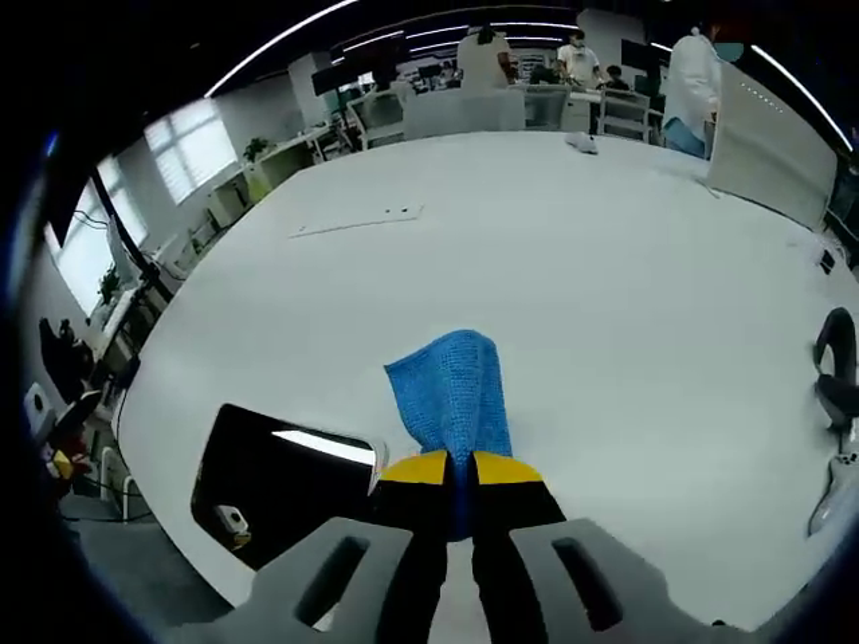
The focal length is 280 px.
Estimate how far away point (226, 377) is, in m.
0.29
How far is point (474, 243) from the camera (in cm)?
36.2
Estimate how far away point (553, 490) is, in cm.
17.0
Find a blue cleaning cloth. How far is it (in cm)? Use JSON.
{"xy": [448, 395], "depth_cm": 11.9}
